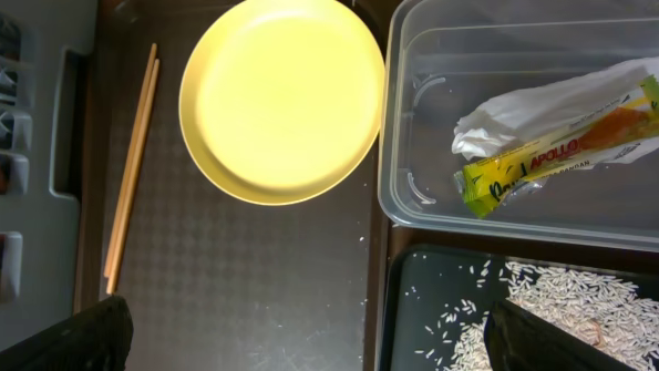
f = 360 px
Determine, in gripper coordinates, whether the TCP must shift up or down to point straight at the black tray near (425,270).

down

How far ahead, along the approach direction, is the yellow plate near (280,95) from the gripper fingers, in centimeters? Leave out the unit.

26.2

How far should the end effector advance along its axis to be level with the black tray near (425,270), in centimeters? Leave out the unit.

16.8

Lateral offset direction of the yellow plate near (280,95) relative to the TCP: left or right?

left

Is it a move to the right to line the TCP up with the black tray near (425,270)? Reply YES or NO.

YES.

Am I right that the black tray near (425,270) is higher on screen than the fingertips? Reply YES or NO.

YES.

